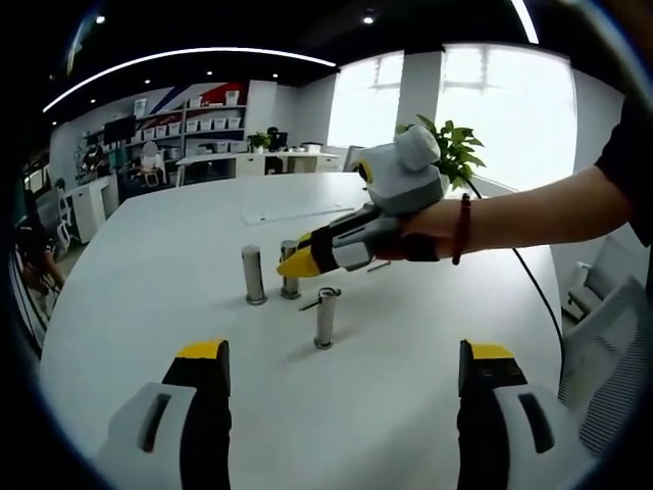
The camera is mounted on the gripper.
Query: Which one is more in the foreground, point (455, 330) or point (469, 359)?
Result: point (469, 359)
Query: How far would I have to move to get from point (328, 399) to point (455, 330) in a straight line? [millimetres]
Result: about 168mm
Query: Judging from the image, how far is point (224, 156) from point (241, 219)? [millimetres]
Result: about 2752mm
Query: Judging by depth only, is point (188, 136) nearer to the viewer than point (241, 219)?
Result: no
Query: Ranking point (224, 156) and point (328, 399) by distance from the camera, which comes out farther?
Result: point (224, 156)
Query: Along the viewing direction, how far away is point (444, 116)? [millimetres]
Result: about 2069mm
